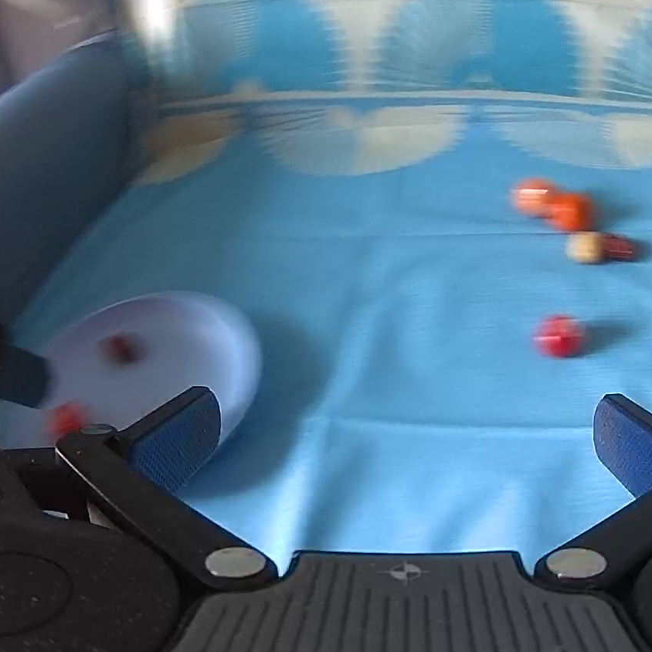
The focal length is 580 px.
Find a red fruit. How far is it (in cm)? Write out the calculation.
Pixel: (560, 336)
Edges: (534, 336), (584, 336)
Span in the image = 584 − 534 = 50 px
True span ≈ 3.6 cm
Depth = focal length × true span / span in the image = 580 × 3.6 / 50 = 41.8 cm
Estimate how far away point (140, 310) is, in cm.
45.9
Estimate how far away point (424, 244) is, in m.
0.534
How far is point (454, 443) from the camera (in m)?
0.359
